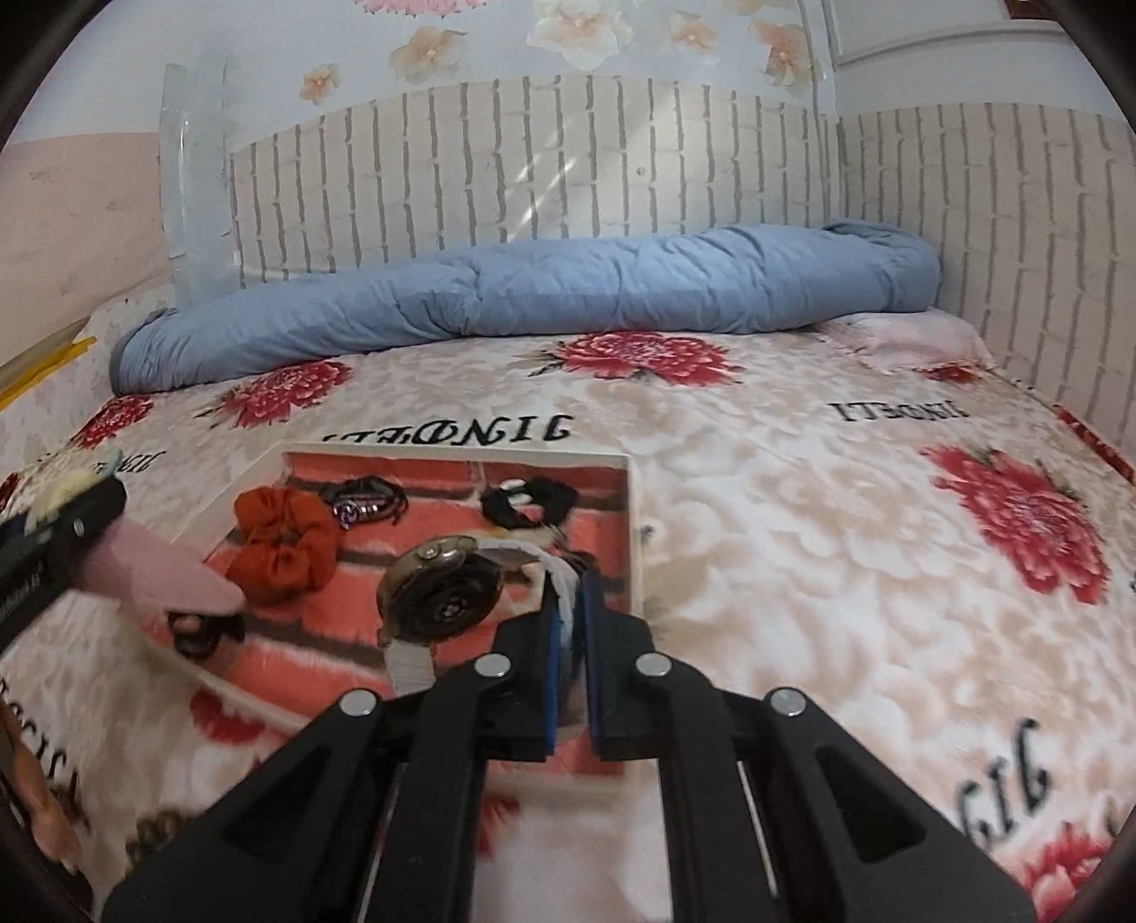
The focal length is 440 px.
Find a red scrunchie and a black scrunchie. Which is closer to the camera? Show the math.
Red scrunchie: pixel (270, 569), depth ≈ 21.8 cm
Black scrunchie: pixel (550, 495), depth ≈ 31.7 cm
Compare the depths: 21.8 < 31.7
Answer: red scrunchie
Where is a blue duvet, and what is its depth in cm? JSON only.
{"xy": [763, 277], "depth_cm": 69.6}
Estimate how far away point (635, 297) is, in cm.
70.6
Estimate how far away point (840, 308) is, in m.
0.685
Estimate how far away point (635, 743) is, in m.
0.062
